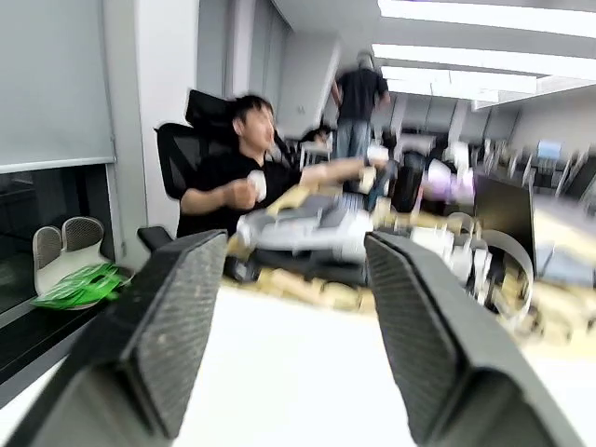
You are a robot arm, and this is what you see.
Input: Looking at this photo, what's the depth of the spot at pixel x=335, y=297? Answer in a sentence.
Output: The spot at pixel x=335, y=297 sits about 499 mm away.
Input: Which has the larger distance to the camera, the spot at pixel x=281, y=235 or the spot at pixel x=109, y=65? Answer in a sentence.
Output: The spot at pixel x=109, y=65 is the more distant one.
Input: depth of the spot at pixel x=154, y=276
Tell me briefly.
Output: 65 mm.
